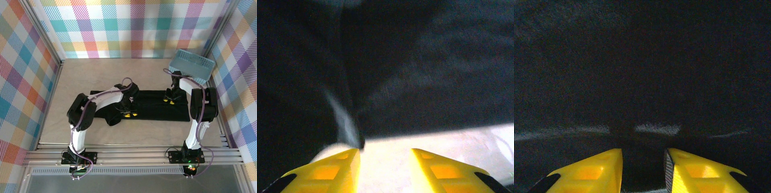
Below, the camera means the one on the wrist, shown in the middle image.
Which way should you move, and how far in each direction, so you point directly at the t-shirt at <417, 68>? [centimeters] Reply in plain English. To point right at the t-shirt at <417, 68>, I need to shift 2.2 cm to the right and 4.4 cm up.
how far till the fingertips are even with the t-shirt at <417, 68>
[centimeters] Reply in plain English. The fingertips would come level with the t-shirt at <417, 68> after a forward move of 3.1 cm.
